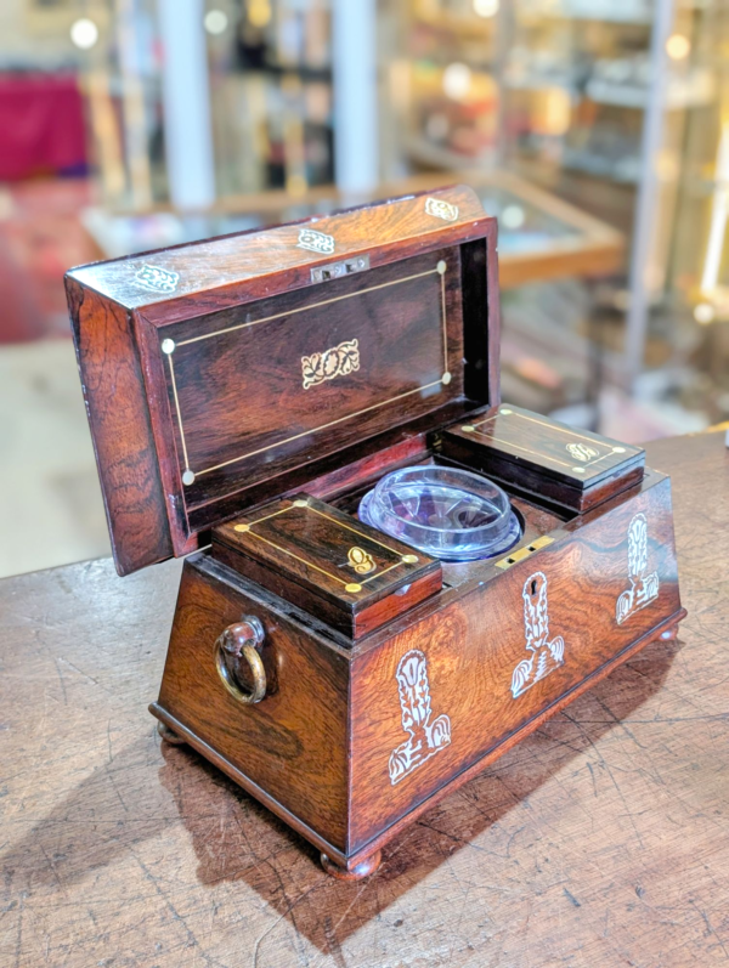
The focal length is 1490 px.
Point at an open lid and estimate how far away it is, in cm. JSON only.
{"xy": [277, 357], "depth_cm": 87.1}
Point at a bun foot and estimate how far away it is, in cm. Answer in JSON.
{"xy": [355, 871], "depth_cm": 77.1}
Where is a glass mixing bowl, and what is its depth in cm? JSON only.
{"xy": [442, 513], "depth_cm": 90.9}
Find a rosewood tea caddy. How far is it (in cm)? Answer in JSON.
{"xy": [290, 547], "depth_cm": 81.1}
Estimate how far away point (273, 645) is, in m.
0.794
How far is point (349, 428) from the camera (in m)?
0.932
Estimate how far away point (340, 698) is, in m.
0.761
